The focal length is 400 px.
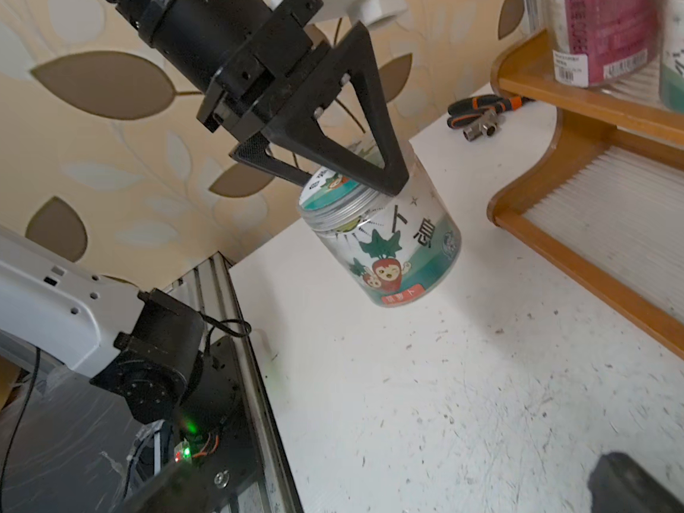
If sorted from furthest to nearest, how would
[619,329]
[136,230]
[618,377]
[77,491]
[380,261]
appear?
[136,230] → [77,491] → [619,329] → [618,377] → [380,261]

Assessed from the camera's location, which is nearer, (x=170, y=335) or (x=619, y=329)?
(x=619, y=329)

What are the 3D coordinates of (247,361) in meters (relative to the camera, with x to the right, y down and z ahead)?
(-0.113, 0.121, 0.510)

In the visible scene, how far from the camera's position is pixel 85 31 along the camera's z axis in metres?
0.53

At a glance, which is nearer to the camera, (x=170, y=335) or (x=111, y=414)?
(x=170, y=335)

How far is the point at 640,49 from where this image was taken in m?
0.27

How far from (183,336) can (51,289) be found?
0.11 meters

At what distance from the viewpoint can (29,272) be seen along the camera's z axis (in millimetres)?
339

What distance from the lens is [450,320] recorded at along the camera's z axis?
0.40 metres

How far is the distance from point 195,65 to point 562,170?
16.11 inches

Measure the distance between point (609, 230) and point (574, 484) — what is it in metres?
0.24

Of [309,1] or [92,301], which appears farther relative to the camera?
[92,301]

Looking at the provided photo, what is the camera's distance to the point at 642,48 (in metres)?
0.27

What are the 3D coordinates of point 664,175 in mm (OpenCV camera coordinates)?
(347, -81, 388)

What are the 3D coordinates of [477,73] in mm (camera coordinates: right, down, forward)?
(269, -333, 752)

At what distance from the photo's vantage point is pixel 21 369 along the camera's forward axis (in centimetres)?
76.5

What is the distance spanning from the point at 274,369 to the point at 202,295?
22.6 centimetres

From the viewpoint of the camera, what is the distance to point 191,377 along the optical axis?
0.42 meters

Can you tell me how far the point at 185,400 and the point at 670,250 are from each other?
0.48m

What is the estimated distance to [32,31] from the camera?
51.8cm

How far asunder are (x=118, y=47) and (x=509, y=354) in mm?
586

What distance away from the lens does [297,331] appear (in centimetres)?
50.2

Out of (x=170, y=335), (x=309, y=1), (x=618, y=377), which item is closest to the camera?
(x=309, y=1)
